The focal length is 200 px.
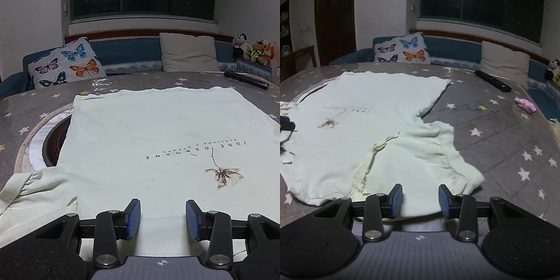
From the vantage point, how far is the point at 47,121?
35.3 centimetres

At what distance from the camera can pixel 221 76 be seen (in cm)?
60.2

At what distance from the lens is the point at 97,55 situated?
168.9cm

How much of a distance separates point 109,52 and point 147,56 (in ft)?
1.229

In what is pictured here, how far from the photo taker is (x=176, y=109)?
0.357 m

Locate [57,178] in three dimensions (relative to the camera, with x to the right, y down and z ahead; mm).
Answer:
(-93, 40, 199)

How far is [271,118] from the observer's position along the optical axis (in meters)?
0.311

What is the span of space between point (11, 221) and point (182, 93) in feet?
1.314

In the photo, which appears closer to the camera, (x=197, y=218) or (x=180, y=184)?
(x=197, y=218)

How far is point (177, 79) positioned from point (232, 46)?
1857 millimetres

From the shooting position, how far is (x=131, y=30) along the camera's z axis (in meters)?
1.970

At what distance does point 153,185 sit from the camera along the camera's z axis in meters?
0.202

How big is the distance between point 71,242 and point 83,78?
61.26 inches

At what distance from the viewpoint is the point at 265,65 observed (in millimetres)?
1579

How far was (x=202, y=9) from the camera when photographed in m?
2.318

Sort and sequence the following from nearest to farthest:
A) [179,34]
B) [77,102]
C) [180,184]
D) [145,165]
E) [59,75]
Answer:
[180,184], [145,165], [77,102], [59,75], [179,34]

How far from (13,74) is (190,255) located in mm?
2070

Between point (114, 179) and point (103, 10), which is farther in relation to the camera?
point (103, 10)

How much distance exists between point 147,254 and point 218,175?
0.123 meters

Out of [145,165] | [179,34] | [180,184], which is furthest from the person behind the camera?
[179,34]

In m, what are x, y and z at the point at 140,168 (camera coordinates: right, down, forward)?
(0.001, 0.033, 0.227)

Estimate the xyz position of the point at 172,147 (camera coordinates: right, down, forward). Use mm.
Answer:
(44, 9, 260)

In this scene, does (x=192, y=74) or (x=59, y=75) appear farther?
(x=59, y=75)
